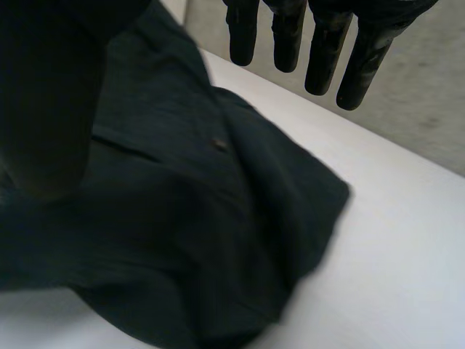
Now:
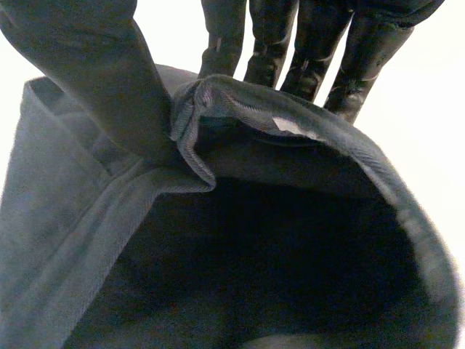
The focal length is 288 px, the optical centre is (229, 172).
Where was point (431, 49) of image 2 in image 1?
out of view
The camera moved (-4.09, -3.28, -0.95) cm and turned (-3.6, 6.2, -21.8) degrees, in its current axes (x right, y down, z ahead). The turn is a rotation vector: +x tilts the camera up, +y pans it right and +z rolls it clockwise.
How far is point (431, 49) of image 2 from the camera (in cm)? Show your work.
In image 1: out of view, so can't triangulate
Depth by eye: about 60.9 cm
